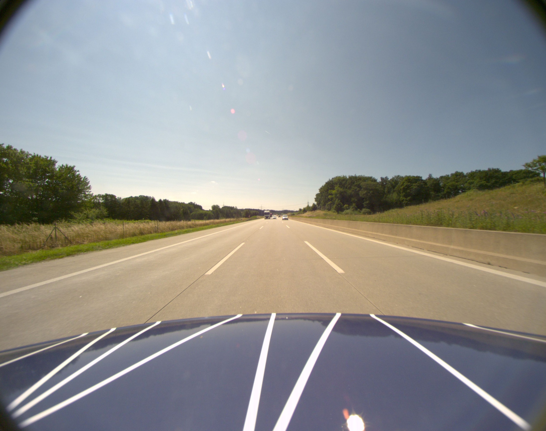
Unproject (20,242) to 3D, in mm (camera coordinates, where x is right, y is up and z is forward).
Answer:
(-15500, -1497, 11732)

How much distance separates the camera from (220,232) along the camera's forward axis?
20.5 metres

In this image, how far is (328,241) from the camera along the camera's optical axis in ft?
38.0

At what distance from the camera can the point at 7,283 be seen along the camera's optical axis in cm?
536

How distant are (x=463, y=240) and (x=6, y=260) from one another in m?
18.2

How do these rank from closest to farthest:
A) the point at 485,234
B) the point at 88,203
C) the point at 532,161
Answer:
the point at 485,234
the point at 532,161
the point at 88,203

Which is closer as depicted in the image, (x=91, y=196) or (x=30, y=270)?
(x=30, y=270)

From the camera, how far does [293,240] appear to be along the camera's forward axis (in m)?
12.3

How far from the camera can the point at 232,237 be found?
15.3m

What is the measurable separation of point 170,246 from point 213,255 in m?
4.68

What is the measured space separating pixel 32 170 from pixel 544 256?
54130 millimetres

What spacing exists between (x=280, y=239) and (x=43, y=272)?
10.4 meters

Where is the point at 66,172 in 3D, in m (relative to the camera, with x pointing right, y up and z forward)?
(-39.87, 8.63, 36.80)

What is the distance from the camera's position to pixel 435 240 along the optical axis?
7.18 metres

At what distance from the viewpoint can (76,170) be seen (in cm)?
3877

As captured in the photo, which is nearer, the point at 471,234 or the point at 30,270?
the point at 471,234

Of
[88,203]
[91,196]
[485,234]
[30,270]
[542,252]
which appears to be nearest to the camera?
[542,252]

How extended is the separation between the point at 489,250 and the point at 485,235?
0.85m

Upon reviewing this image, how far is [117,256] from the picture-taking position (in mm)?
8823

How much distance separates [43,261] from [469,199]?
185 feet

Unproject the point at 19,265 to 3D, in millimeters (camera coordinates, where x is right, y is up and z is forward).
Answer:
(-9852, -1843, 7411)

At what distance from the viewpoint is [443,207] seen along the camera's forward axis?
39.8m

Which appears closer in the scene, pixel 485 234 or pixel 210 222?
pixel 485 234
